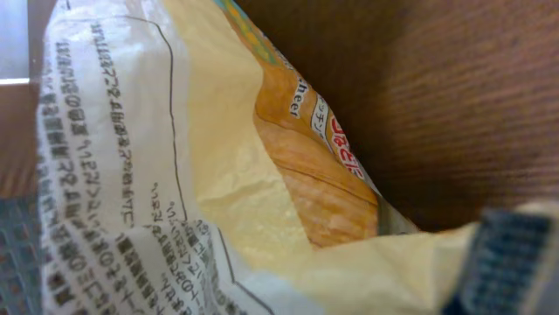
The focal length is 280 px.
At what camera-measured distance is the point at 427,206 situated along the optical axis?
3.36 inches

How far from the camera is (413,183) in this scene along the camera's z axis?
3.41 inches

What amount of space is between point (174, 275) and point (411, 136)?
73 mm

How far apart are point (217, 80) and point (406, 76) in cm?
5.3

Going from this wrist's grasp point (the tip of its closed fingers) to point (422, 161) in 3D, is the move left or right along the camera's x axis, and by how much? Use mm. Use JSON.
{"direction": "right", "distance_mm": 43}

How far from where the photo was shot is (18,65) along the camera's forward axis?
0.65m

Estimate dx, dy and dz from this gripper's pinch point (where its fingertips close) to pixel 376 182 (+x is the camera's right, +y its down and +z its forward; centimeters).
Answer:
(3.4, -2.6, 0.1)

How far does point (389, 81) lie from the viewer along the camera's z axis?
85 mm

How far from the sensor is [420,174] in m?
0.08

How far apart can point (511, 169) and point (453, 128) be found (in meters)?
0.02

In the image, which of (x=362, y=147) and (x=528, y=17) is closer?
(x=528, y=17)

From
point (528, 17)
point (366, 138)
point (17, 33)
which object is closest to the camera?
point (528, 17)

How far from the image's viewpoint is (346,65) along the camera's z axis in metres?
0.09

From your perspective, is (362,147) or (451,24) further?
(362,147)

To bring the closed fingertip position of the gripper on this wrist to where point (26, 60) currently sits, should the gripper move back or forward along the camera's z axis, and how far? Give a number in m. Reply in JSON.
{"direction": "forward", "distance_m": 0.547}

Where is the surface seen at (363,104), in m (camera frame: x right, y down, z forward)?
(0.028, -0.017, 0.092)

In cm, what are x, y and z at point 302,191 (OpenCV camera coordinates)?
(0.6, 0.8, 6.9)

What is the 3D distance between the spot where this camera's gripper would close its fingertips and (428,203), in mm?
51

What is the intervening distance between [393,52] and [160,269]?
0.08 metres

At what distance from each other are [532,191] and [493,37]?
0.123ft

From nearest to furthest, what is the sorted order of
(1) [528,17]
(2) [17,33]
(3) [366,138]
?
1. (1) [528,17]
2. (3) [366,138]
3. (2) [17,33]

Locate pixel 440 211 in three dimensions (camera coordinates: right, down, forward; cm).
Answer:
(4.8, 1.6, 8.3)

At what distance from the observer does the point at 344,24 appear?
9.0 cm

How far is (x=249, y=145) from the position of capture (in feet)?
0.24

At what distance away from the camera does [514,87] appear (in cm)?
6.5
